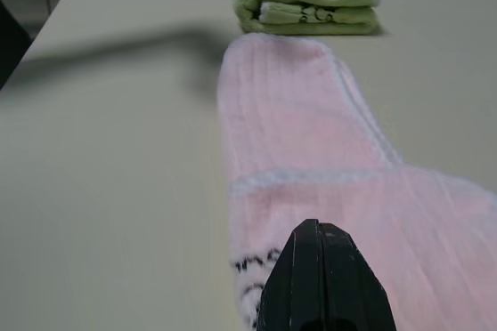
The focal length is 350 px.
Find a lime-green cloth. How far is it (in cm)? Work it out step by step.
Pixel: (272, 12)
Endpoints: (236, 13), (374, 13)
Size in the image = 374 - 236 = 138 px
Real size ~ 16.6 cm
Depth = focal length * real size / size in the image = 350 * 16.6 / 138 = 42.1 cm
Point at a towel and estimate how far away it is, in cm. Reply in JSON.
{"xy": [474, 278], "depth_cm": 12.6}
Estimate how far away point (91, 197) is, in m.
0.228
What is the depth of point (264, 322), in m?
0.081
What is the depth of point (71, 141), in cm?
26.9
